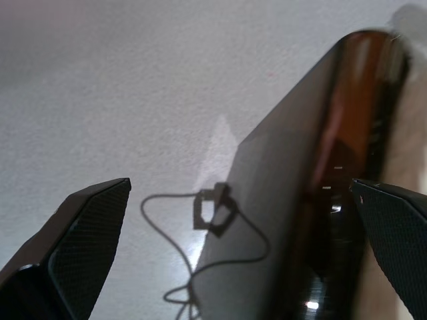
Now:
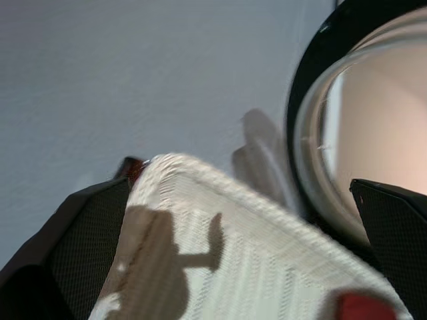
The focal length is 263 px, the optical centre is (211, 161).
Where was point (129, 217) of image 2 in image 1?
out of view
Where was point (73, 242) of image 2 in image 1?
on the gripper
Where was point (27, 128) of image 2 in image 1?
[157, 75]
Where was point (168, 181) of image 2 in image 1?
out of view
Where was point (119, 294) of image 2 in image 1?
hidden
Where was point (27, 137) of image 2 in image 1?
[159, 84]
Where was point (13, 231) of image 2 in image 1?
[167, 179]
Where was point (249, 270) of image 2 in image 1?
out of view
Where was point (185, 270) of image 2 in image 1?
out of view
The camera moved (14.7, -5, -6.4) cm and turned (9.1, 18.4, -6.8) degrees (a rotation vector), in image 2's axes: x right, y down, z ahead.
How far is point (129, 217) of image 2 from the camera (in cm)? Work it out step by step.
Same point in image 1: out of view, so can't triangulate
Estimated depth ≈ 22.0 cm
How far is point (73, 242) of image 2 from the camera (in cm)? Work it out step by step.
Same point in image 1: it moves with the camera, so can't triangulate
Estimated depth ≈ 7.0 cm
